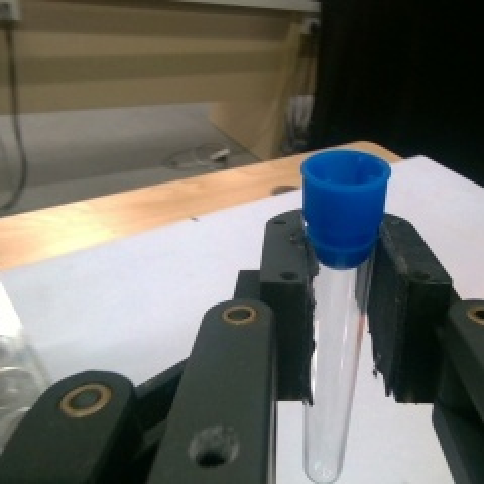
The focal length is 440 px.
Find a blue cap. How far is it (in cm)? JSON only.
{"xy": [339, 222], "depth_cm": 9.0}
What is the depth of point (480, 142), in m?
1.22
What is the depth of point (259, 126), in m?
2.02
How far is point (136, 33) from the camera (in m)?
1.40
